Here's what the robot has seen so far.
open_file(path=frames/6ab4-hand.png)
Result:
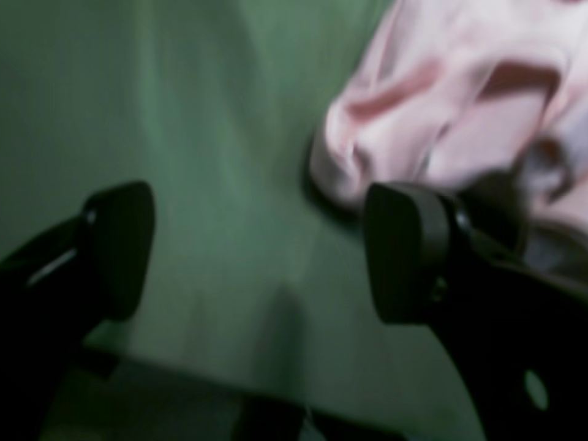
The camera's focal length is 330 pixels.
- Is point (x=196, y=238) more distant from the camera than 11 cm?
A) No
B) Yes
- B
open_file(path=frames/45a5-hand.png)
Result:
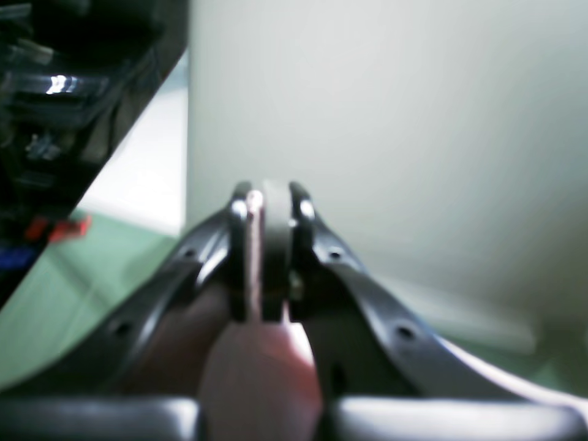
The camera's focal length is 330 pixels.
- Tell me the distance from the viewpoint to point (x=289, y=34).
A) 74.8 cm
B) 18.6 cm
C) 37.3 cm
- C
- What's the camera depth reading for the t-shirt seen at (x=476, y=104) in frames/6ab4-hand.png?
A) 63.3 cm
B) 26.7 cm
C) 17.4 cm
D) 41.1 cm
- C
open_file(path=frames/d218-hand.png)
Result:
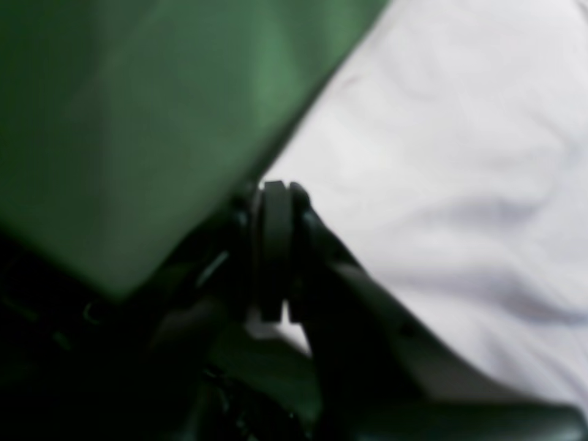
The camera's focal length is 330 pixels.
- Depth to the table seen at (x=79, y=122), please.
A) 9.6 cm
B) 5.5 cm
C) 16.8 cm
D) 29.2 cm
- C
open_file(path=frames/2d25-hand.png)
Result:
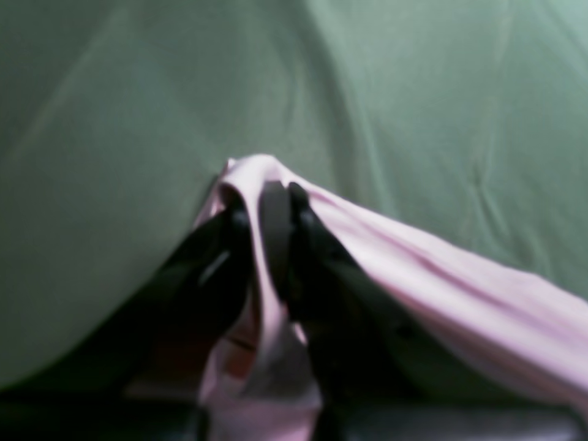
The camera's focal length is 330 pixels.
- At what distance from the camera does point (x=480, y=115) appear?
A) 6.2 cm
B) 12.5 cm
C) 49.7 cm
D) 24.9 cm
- D
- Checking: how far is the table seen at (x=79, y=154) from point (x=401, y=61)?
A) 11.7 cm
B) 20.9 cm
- B
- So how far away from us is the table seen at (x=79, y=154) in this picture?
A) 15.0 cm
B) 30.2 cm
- A
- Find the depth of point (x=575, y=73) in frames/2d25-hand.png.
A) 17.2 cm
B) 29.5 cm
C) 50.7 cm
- B
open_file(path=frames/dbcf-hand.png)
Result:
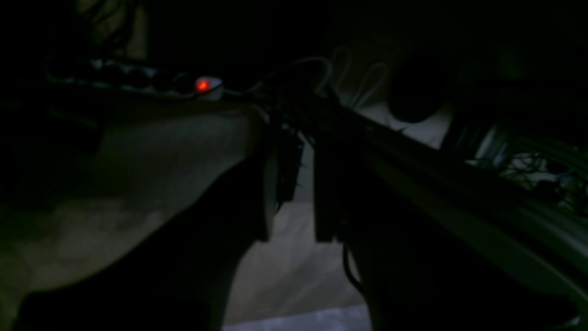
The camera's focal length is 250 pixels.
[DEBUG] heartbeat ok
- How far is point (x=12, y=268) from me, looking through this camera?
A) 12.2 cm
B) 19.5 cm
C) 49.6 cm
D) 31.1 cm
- B
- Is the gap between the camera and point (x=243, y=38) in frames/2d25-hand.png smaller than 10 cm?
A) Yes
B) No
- B
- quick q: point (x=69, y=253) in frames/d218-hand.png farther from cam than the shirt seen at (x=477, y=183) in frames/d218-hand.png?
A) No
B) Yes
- A
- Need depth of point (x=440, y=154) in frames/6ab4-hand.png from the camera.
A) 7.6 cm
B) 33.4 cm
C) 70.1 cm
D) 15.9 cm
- D
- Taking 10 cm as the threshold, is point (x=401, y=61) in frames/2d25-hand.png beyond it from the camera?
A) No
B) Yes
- B
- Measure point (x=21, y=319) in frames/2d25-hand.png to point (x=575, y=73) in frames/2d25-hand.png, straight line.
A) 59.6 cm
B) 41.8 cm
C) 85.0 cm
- B
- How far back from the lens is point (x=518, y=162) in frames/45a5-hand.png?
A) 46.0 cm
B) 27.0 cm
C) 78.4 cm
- A
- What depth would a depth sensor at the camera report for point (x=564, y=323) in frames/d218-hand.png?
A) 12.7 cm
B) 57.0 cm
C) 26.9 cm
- C
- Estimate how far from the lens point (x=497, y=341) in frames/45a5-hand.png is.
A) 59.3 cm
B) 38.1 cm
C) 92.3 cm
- A
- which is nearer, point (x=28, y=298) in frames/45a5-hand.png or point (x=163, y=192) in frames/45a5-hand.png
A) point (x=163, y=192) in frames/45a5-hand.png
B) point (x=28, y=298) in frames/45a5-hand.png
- B
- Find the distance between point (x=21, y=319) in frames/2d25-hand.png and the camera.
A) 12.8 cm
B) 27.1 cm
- A
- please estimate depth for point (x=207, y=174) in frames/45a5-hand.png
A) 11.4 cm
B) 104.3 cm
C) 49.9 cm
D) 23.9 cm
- C
